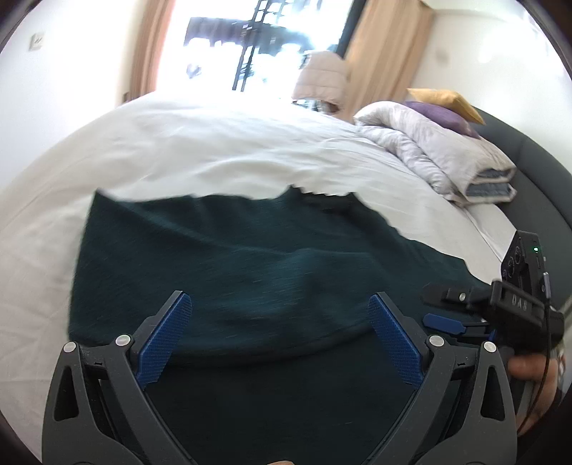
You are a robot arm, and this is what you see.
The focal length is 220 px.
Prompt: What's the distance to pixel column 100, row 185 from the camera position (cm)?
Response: 23.8 cm

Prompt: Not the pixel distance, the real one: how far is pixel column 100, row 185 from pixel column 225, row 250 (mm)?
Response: 229 mm

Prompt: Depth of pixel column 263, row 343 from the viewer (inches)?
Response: 5.9 in

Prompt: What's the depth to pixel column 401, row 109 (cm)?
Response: 102.1 cm

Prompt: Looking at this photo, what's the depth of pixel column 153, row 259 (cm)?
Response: 18.5 cm

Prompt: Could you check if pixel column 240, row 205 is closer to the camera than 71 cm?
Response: yes

